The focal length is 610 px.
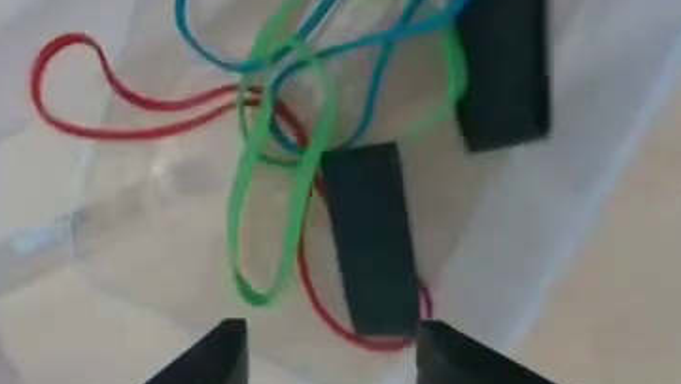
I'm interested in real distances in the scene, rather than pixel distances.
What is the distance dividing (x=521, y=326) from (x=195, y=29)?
0.425 ft

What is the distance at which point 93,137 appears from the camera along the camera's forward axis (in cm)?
18.6

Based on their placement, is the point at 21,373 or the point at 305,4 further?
the point at 21,373

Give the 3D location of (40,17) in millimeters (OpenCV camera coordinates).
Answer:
(-92, -54, 181)

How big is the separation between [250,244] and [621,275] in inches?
4.20

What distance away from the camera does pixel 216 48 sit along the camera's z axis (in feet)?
0.59

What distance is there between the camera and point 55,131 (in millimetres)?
187

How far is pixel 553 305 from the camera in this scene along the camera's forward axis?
7.30 inches

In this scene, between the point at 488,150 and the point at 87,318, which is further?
the point at 87,318

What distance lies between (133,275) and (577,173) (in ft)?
0.45

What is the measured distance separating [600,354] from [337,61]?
11.4 cm

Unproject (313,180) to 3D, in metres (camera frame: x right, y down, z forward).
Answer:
(-0.008, -0.003, 0.176)

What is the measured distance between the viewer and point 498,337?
0.19 meters

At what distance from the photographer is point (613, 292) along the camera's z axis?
0.18m

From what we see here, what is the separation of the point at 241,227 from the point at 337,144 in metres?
0.04

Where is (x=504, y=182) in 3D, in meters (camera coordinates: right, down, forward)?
(0.045, -0.002, 0.180)

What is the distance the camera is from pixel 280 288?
189 millimetres

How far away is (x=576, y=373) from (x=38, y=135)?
0.596 ft

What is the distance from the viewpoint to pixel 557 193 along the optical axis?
0.18m

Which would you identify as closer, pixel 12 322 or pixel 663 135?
pixel 663 135

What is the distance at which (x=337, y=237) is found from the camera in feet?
0.54
